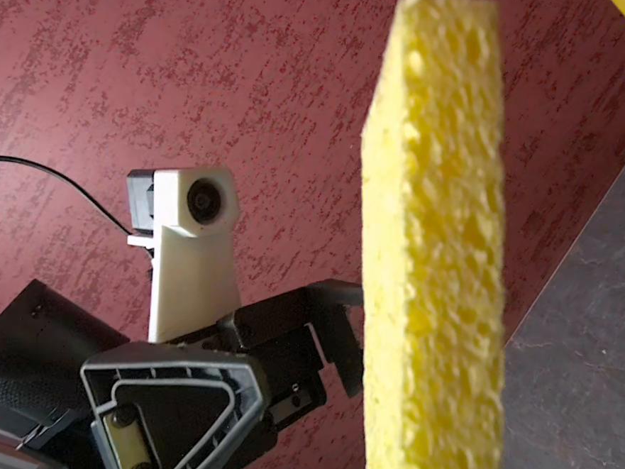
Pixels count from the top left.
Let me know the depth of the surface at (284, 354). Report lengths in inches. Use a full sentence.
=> The distance from the camera to the surface at (284, 354) is 11.0 in.
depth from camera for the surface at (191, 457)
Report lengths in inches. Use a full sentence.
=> From where the picture was taken, the surface at (191, 457) is about 7.2 in away.
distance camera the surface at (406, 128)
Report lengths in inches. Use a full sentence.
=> Along the camera's viewing axis, the surface at (406, 128) is 2.8 in out.
